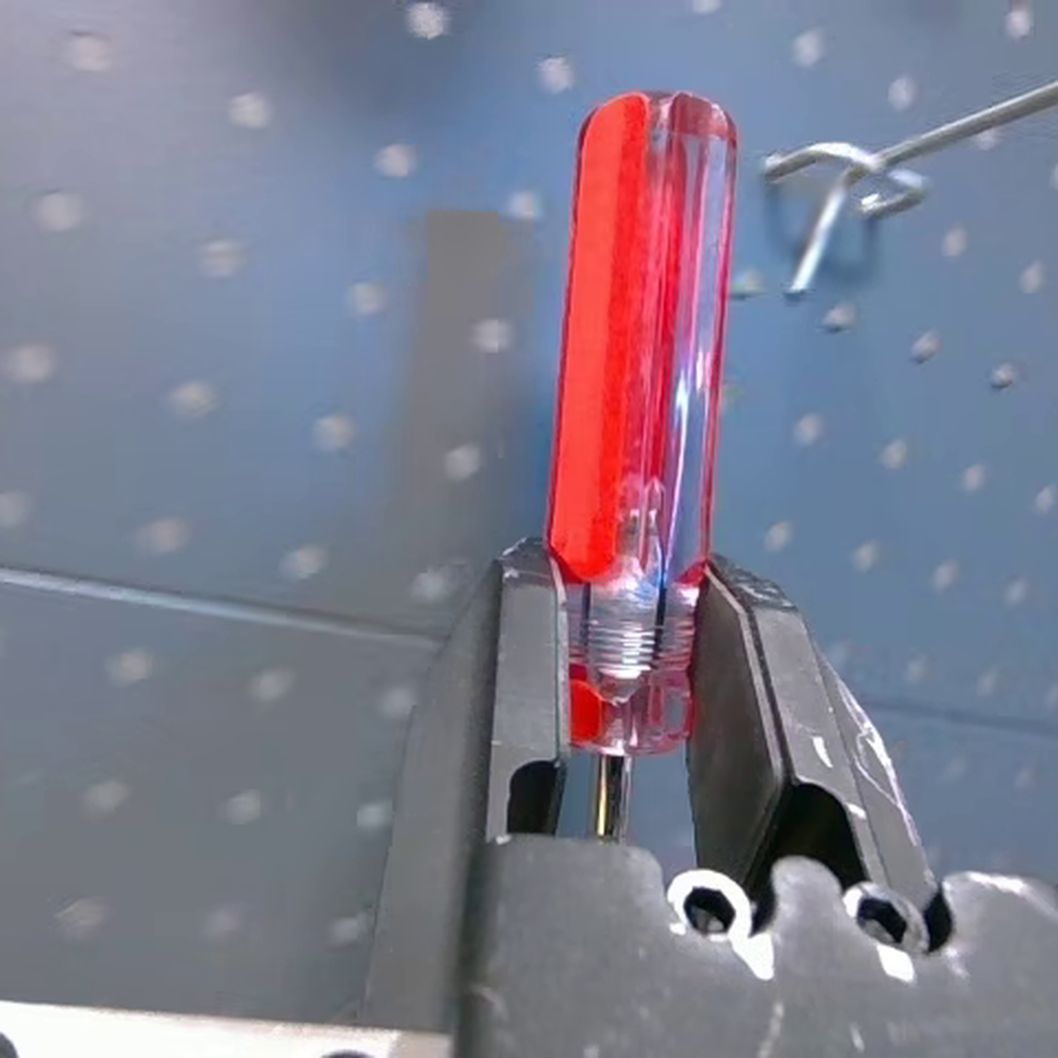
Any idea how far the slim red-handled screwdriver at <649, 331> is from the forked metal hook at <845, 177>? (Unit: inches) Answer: Around 4.0 inches.
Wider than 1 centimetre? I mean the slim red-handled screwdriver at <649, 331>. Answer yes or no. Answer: Yes.
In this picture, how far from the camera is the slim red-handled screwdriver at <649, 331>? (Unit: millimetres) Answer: Around 113 millimetres.
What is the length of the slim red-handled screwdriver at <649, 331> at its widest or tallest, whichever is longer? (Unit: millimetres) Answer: Around 87 millimetres.
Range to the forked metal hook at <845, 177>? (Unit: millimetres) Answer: Around 185 millimetres.
